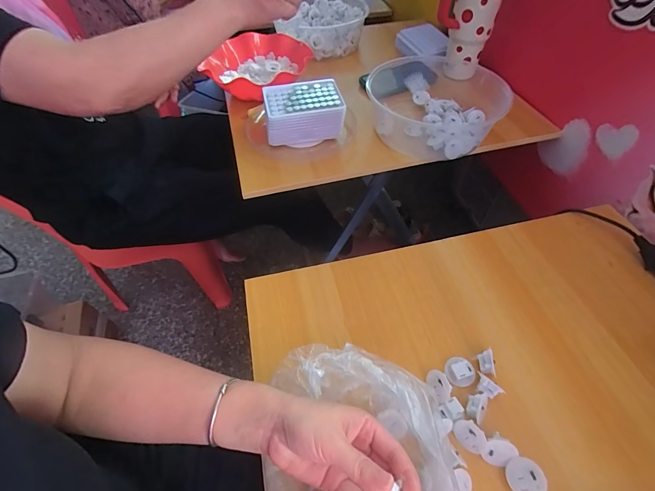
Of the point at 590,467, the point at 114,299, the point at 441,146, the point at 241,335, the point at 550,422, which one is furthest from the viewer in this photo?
the point at 114,299

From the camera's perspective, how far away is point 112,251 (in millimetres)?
789

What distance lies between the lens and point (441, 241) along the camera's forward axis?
507 millimetres

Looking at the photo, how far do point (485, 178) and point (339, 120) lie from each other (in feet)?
2.578

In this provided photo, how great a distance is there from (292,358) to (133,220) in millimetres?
527

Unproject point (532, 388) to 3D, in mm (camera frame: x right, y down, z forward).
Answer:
(241, 168, 392)

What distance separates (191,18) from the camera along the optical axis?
0.504 metres

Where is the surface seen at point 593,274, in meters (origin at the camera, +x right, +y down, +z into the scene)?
(0.391, 0.043, 0.488)

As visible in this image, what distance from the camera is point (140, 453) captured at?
1.188 ft

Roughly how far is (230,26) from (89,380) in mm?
507

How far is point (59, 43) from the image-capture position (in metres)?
0.464

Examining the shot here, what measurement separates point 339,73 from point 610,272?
2.338ft

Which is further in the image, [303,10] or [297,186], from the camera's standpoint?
[303,10]

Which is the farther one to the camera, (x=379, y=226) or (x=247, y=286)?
(x=379, y=226)

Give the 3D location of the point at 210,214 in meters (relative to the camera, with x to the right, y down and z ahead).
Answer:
(-0.257, -0.068, 0.732)

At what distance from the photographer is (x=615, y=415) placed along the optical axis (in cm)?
37.1

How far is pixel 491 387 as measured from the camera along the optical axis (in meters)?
0.357

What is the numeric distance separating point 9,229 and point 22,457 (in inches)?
75.09

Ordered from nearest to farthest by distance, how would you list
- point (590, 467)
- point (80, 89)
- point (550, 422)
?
point (590, 467) < point (550, 422) < point (80, 89)

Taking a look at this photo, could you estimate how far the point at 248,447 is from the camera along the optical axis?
0.951 feet

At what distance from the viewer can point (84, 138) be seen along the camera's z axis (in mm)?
720

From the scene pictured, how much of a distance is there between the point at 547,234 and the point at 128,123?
2.932ft

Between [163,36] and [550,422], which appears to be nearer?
[550,422]
